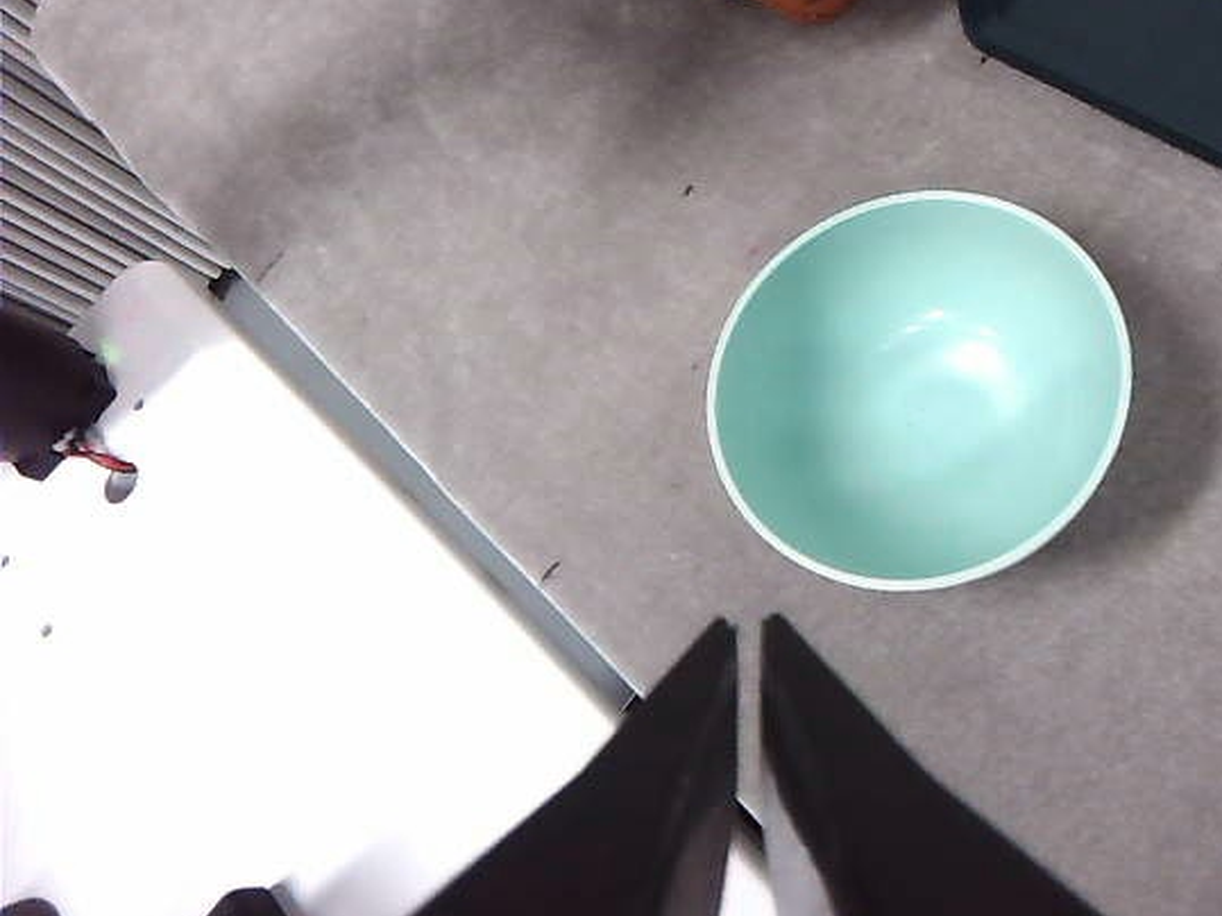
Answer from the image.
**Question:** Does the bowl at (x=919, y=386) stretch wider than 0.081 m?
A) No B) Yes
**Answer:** B)

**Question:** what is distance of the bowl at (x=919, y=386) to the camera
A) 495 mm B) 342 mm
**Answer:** B)

